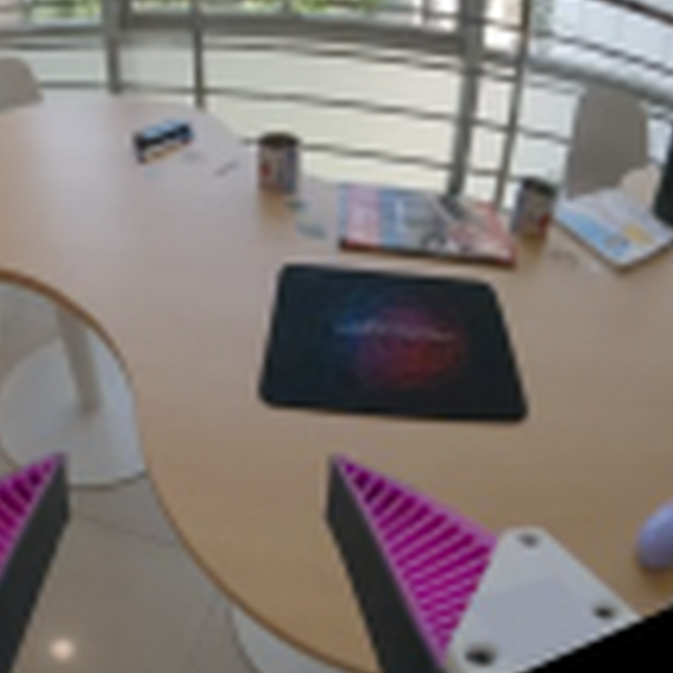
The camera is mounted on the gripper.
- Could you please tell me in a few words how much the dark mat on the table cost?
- Can't tell from the photo.
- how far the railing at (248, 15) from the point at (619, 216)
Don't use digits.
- One thousand six hundred sixty-four millimetres
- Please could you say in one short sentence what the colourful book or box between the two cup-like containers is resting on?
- It is resting on the wooden table.
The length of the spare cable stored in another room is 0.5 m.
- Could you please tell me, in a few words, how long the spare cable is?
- 0.5 m
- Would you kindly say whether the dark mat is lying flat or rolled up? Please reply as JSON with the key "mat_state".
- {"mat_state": "flat"}
